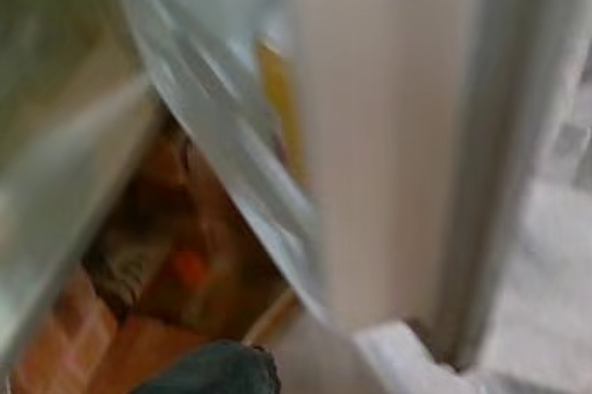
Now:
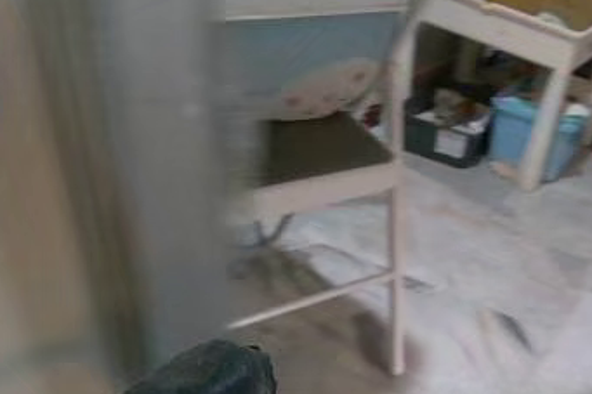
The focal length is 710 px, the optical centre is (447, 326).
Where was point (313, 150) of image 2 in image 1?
out of view
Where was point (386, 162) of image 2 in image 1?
out of view
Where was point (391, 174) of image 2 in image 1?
out of view
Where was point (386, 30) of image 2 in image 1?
out of view
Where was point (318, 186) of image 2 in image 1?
out of view
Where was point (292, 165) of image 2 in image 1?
out of view
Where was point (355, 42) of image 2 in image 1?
out of view
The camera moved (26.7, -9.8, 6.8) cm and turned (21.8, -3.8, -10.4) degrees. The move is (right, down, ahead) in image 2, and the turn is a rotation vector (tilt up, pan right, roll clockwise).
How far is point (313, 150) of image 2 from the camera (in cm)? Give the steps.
Match in image 1: out of view, so can't triangulate
Depth by eye ≈ 92.4 cm
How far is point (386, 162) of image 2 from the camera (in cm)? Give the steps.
Match in image 1: out of view, so can't triangulate
Depth by eye ≈ 95.4 cm
